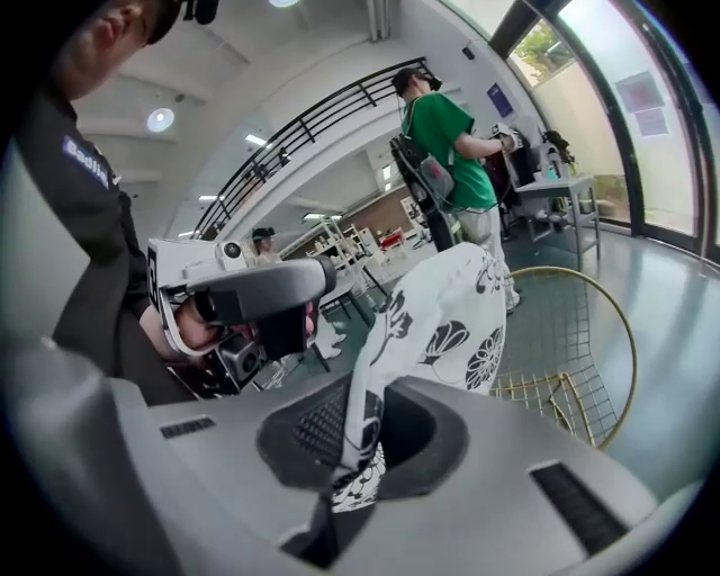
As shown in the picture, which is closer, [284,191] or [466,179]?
[466,179]

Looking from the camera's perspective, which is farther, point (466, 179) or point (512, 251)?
point (512, 251)

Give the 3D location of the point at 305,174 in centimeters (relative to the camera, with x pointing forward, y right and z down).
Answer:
(264.0, -108.9, -200.3)

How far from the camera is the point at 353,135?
2.258m

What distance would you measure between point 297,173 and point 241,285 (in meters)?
3.466

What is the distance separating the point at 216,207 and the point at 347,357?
476.3cm

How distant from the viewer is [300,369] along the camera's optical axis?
6.421 feet

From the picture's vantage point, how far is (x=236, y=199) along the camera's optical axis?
3.164 metres

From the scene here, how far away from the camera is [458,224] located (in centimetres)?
71.6

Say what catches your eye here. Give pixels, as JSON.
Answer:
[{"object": "chair", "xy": [579, 371]}, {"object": "cushion", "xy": [447, 320]}]

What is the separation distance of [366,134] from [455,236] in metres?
2.744

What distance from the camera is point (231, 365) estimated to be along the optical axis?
10.7cm

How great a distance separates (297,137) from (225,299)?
3967mm

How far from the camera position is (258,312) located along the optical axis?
0.318 ft

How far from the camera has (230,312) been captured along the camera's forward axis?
0.095 metres

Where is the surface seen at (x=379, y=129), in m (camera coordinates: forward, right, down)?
(2.170, 0.223, -2.535)

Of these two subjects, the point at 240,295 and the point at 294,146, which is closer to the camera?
the point at 240,295

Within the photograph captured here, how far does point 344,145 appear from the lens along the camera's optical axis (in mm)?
2352
